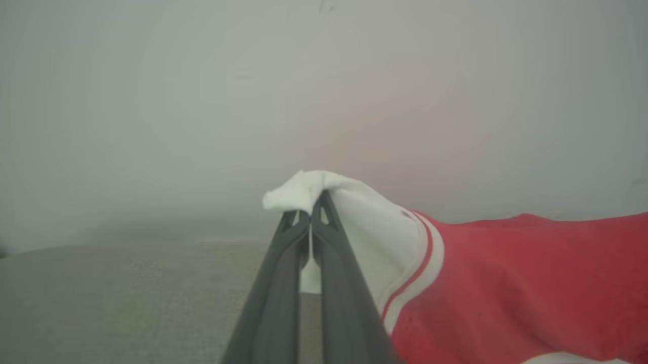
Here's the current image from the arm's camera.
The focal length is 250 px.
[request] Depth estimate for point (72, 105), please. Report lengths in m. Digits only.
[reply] 0.355
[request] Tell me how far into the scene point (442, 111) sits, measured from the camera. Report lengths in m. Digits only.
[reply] 0.374
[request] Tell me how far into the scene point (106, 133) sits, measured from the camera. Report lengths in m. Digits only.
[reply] 0.380
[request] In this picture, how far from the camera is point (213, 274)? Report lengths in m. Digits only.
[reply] 0.267
